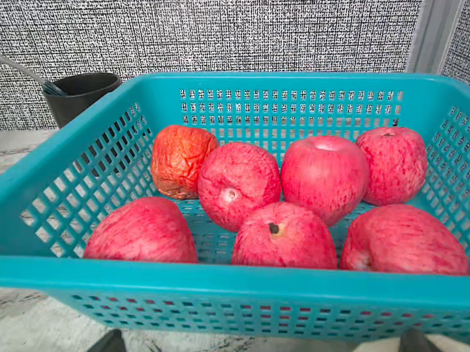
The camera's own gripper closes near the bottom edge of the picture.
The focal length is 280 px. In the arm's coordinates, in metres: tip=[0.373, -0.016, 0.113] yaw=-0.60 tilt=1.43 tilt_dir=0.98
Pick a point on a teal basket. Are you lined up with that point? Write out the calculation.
Teal basket: at (280, 287)
Spot straight below the gripper: below the picture
Error right in the picture ≈ 0.006 m
Error up in the picture ≈ 0.021 m
Picture right, in the arm's axes = (cos(yaw), sin(yaw)) = (cos(-0.60), sin(-0.60)) = (0.825, -0.565)
Picture up, in the arm's axes = (-sin(yaw), cos(yaw)) = (0.565, 0.825)
Move = error right * picture right + error up * picture up = 0.006 * (0.825, -0.565) + 0.021 * (0.565, 0.825) = (0.017, 0.014) m
Goal = tip + move = (0.373, -0.016) + (0.017, 0.014) = (0.390, -0.002) m
Distance to move = sqrt(0.017^2 + 0.014^2) = 0.022 m
Lined up (within 0.02 m)? 0.022 >= 0.02, so no
